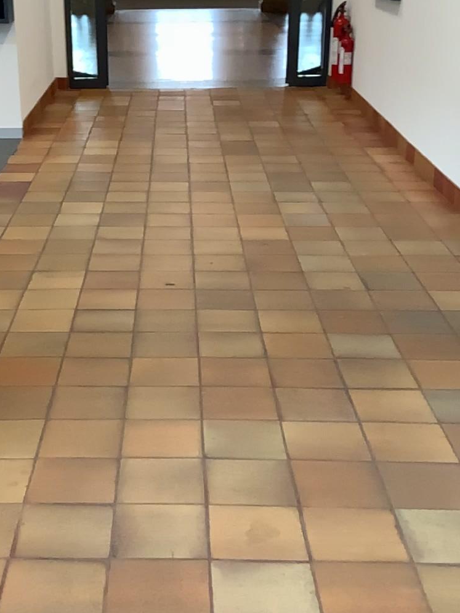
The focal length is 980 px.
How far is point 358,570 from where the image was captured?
97.2 inches

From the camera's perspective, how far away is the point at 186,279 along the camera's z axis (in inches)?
173

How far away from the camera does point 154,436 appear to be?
3.07 m

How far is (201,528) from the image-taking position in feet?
8.58

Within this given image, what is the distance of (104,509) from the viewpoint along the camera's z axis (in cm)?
268

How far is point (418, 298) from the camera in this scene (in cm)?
426

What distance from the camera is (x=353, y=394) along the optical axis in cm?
338

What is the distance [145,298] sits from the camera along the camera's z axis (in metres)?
4.18

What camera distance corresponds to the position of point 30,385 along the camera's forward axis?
3374 mm
